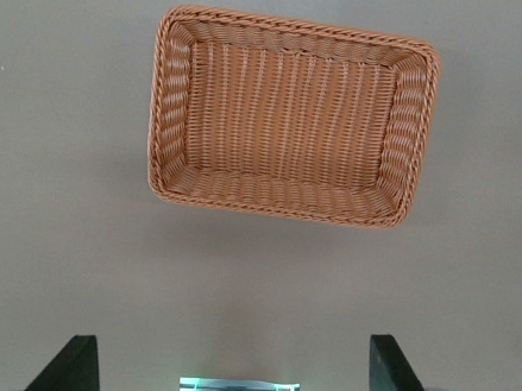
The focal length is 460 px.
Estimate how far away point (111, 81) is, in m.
0.611
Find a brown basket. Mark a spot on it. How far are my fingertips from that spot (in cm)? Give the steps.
Where the fingertips would meet: at (235, 345), depth ≈ 16.4 cm
Brown basket: at (288, 118), depth ≈ 62.3 cm
Ahead = object depth - fingertip depth = 62.3 - 16.4 = 45.9 cm
Right of the fingertips ≈ 4.3 cm
Down from the fingertips ≈ -13.4 cm
Distance = √(ahead² + right² + down²) = √(45.9² + 4.3² + (-13.4)²) = 48.0 cm
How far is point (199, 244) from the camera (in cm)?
67.3
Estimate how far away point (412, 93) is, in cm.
58.4
